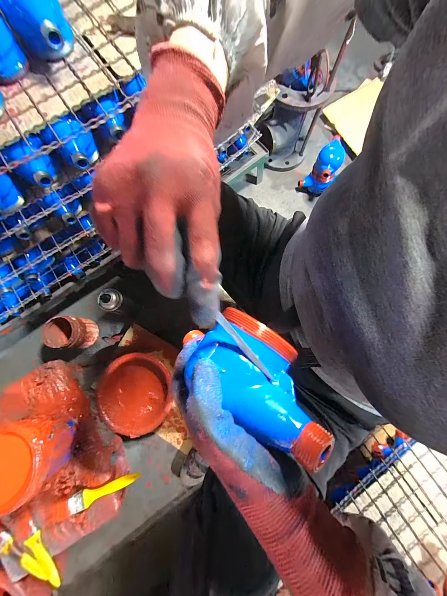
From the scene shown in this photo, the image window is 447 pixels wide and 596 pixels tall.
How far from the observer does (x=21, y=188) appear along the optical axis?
41.3 cm

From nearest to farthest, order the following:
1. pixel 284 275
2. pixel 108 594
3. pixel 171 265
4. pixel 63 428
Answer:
1. pixel 171 265
2. pixel 284 275
3. pixel 63 428
4. pixel 108 594

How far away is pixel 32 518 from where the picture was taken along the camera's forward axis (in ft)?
1.513

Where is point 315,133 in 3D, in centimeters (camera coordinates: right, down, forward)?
(37.9, -68.0, 87.0)

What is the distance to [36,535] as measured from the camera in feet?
1.500

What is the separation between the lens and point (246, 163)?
2.370 ft

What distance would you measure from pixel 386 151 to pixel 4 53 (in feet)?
1.921

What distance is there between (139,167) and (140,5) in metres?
0.156

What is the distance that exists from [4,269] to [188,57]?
65.3 cm

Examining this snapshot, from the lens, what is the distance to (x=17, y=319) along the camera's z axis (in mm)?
629

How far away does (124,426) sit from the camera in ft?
1.995

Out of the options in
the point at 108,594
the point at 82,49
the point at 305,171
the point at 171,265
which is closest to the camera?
the point at 171,265

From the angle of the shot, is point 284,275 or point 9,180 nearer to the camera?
point 284,275

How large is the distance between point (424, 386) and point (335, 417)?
0.733ft

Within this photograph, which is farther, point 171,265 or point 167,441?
point 167,441

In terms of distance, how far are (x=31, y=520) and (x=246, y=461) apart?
666 mm

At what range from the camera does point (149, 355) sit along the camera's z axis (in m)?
0.641

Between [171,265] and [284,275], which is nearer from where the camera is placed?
[171,265]

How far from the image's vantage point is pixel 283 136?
74.3 centimetres

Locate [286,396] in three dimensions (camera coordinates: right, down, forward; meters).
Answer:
(0.046, 0.072, 0.156)

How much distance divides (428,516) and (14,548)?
89.3 centimetres

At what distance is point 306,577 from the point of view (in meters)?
0.120

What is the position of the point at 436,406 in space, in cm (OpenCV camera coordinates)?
(12.8, 6.5, 12.6)
